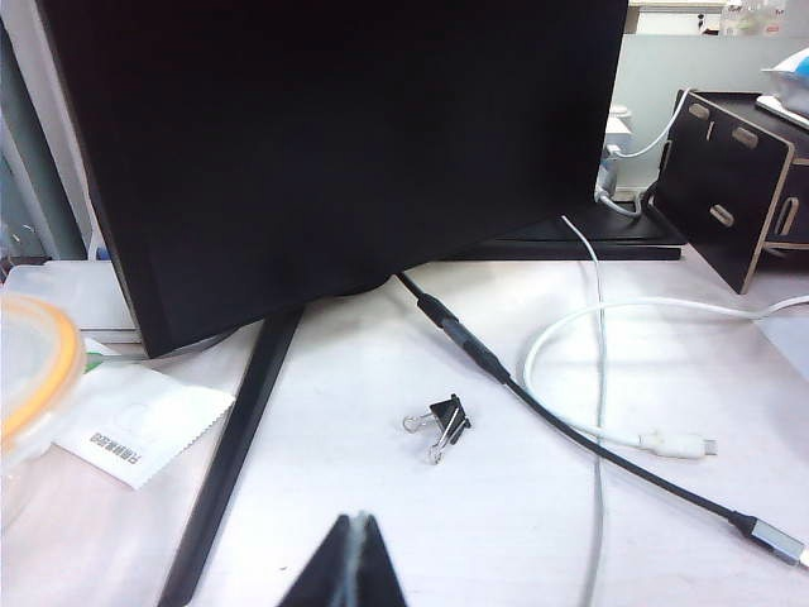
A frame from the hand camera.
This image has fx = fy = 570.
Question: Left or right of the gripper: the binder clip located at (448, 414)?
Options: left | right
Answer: right

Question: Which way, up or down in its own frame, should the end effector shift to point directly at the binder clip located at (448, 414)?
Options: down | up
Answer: down

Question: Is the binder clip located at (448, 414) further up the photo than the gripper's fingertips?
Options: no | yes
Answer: yes

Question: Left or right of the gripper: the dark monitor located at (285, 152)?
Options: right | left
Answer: left

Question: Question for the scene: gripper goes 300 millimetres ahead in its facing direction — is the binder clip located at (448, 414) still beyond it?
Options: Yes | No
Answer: No

